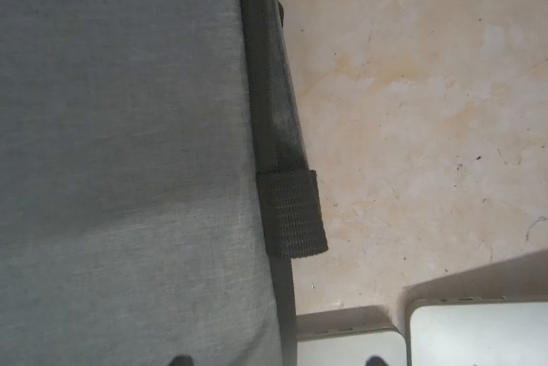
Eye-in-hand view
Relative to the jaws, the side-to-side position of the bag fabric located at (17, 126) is 83 millimeters to the left.
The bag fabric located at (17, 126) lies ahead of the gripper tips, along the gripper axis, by 43 millimeters.
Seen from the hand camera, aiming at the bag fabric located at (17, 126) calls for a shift up.
